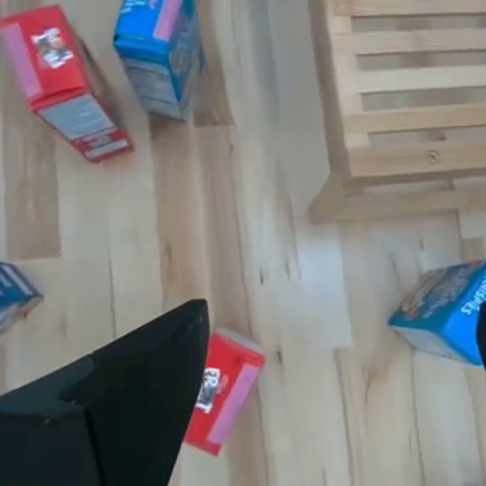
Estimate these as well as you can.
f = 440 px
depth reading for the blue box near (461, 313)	332mm
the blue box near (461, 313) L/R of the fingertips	Right
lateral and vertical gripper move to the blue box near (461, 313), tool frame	Right by 109mm; down by 108mm
